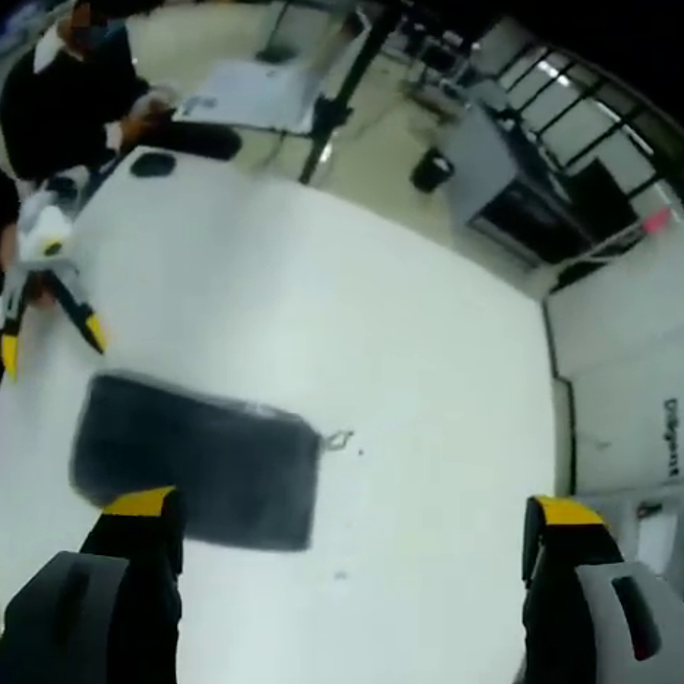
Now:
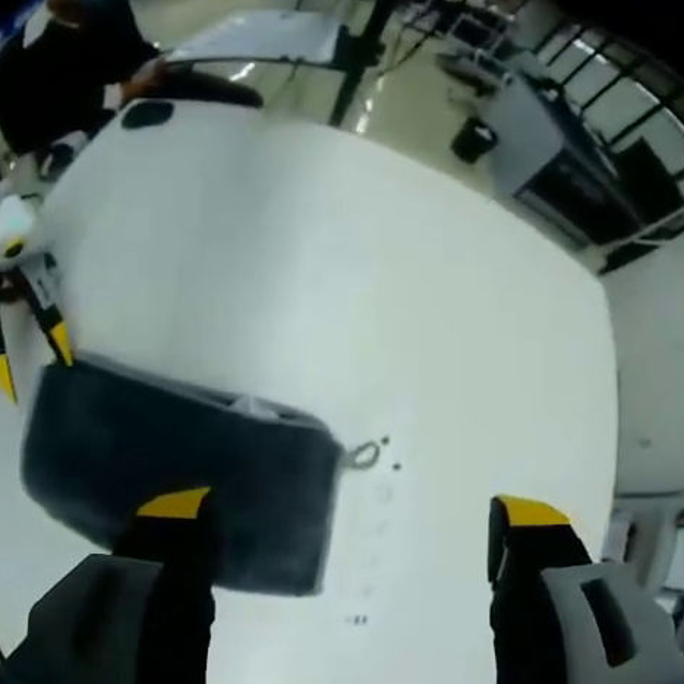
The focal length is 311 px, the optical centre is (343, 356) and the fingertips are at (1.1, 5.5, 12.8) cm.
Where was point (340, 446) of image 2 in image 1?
[319, 434]
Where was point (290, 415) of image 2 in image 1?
[284, 414]
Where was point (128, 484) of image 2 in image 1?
[160, 469]
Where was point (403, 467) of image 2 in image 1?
[366, 454]
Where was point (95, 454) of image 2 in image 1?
[132, 448]
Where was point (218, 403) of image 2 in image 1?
[232, 406]
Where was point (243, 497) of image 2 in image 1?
[252, 473]
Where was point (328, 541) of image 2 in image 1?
[315, 504]
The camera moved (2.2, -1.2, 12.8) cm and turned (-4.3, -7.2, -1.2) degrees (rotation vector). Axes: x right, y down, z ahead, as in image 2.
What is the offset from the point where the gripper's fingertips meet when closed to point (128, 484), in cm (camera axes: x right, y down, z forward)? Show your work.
Match in image 1: (160, 469)
Lens distortion: too large to triangulate
Depth ~ 22.3 cm
Right of the camera ~ -20.4 cm
Down from the camera ~ 12.1 cm
From the fingertips = (right, down, depth) - fingertips = (-20.4, 12.1, 22.3) - (1.1, 5.5, 12.8) = (-21.5, 6.6, 9.5) cm
Is that point where the fingertips would close? no
